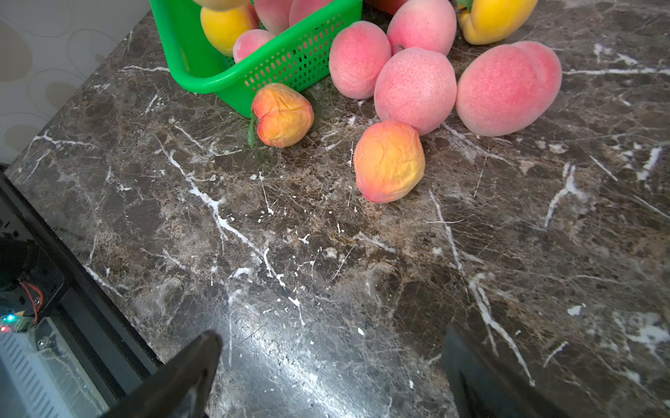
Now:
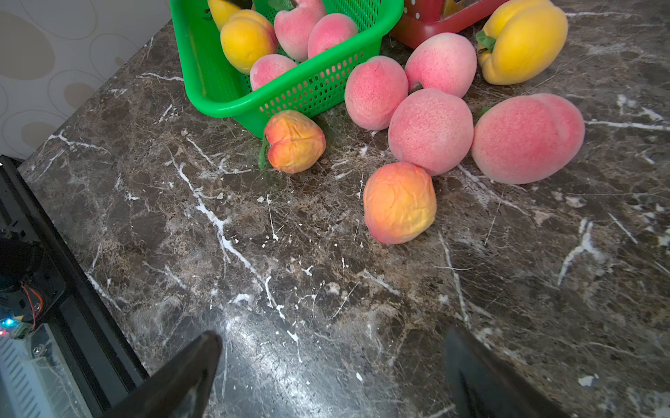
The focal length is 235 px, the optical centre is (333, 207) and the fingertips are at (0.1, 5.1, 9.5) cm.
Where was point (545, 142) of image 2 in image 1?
[525, 86]
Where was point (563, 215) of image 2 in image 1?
[546, 161]
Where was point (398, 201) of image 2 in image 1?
[387, 156]
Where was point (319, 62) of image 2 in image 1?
[300, 29]
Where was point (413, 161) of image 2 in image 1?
[400, 119]
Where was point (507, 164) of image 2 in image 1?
[490, 113]
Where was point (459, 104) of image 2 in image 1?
[440, 58]
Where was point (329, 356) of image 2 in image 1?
[331, 316]
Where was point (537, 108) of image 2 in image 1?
[515, 53]
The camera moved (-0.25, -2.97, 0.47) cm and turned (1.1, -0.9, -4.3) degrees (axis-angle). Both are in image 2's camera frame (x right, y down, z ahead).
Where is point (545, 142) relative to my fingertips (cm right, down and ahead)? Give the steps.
Same point in image 1: (525, 86)
Lens distortion: small, but non-square pixels can throw off triangulation
Depth ~ 19.2 cm
Right of the camera ~ 17.4 cm
Down from the camera ~ -5.0 cm
Offset = (right, down, depth) - fingertips = (17.4, -5.0, 19.2) - (0.1, 5.1, 9.5) = (17.3, -10.1, 9.7) cm
Between the fingers? no
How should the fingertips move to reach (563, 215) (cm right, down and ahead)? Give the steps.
Same point in image 1: (546, 161)
Lens distortion: small, but non-square pixels can throw off triangulation
Depth ~ 23.3 cm
Right of the camera = (x - centre x) * depth / focal length = (563 - 333) * 23.3 / 235 = 22.8 cm
Down from the camera = (y - centre y) * depth / focal length = (215 - 207) * 23.3 / 235 = 0.8 cm
Offset = (right, down, depth) - fingertips = (22.8, 0.8, 23.3) - (0.1, 5.1, 9.5) = (22.7, -4.3, 13.8) cm
Between the fingers? no
